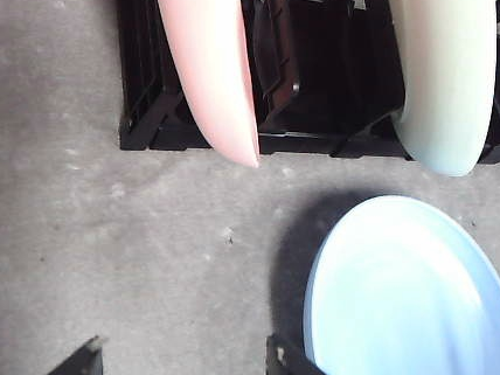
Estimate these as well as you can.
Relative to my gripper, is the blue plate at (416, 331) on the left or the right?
Pretty sure it's right.
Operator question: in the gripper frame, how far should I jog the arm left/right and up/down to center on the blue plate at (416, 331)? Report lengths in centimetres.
The in-plane displacement from the gripper axis to the blue plate at (416, 331) amounts to 16.2 centimetres right and 13.1 centimetres down.
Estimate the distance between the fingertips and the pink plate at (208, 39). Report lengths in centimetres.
The fingertips are 14.2 centimetres from the pink plate at (208, 39).
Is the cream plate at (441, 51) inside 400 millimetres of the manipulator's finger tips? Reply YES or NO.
YES.
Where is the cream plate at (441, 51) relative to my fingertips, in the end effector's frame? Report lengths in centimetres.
The fingertips will meet the cream plate at (441, 51) after a gripper-frame move of 12.1 centimetres right, 6.0 centimetres up and 16.5 centimetres forward.
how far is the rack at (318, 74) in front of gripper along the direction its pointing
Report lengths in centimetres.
Around 29.0 centimetres forward.
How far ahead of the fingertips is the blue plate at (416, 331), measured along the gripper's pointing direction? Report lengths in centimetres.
That'd be 22.3 centimetres.
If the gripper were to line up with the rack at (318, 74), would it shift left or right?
Right, judging by the image.
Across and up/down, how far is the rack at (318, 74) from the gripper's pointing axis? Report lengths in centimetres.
Aligning the claw with the rack at (318, 74) in the tool frame takes 9.3 centimetres right and 4.0 centimetres up.
